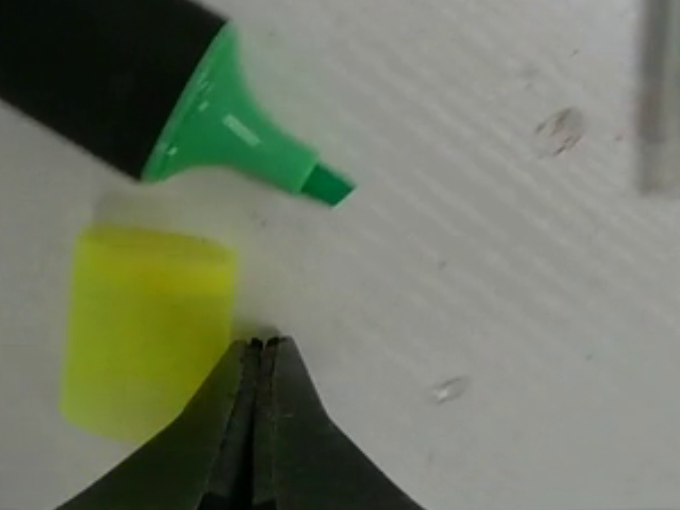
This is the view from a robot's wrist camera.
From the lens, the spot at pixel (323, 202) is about 0.14 metres away.
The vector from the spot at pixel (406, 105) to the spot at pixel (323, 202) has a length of 0.02 metres.
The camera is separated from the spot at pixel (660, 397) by 0.15 metres.
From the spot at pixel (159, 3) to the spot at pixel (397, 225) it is 0.05 metres.
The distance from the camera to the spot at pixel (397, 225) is 0.14 metres.
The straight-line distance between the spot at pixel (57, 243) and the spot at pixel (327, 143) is 0.05 metres.
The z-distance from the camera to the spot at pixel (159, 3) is 0.12 metres.
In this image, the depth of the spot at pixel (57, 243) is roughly 0.15 metres.
